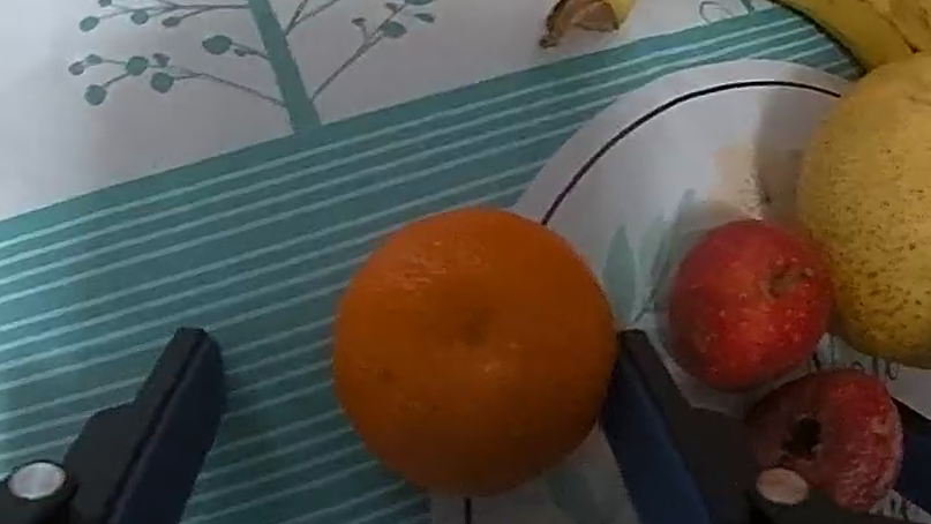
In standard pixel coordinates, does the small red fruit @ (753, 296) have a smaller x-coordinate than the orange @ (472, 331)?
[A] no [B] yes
[A] no

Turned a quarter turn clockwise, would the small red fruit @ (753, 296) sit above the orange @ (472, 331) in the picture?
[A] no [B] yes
[A] no

